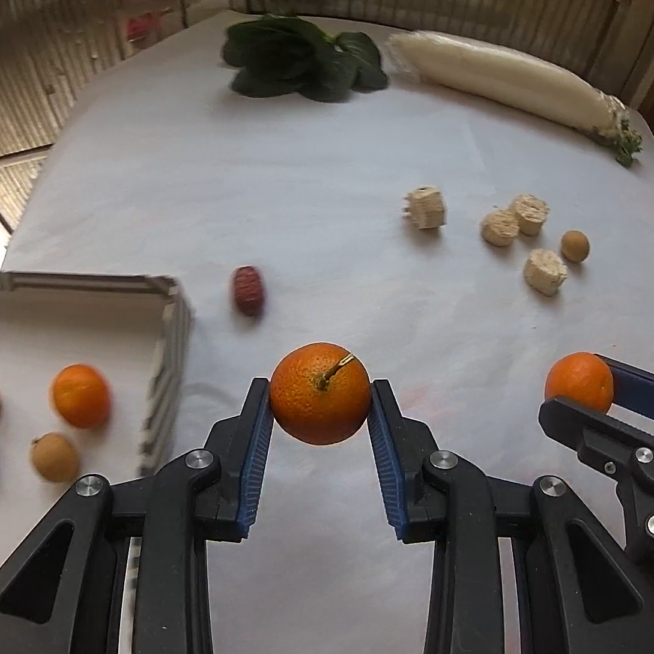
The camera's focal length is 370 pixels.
(1) If the arm drove the camera straight at either of the leafy green vegetable @ <284, 56> or the brown round fruit @ <54, 457> at the same speed, which would leave less time to stop before impact?
A: the leafy green vegetable B: the brown round fruit
Solution: B
(2) If you reflected this image in a mirror held along its bottom edge, would the reflection show the orange @ <317, 387> to the left or right of the brown round fruit @ <54, 457>?
A: right B: left
Solution: A
(3) With one ping from a sonar on the camera, would it pick up the echo off the brown round fruit @ <54, 457> before the one off the leafy green vegetable @ <284, 56>?
A: no B: yes
Solution: B
(4) If a banner gradually covered the image from the top down, which of the brown round fruit @ <54, 457> or the leafy green vegetable @ <284, 56> would be hidden first?
A: the brown round fruit B: the leafy green vegetable
Solution: B
(5) Suppose the brown round fruit @ <54, 457> is moved to where the orange @ <317, 387> now sits. Which way does it go in the image, left or right?
A: right B: left
Solution: A
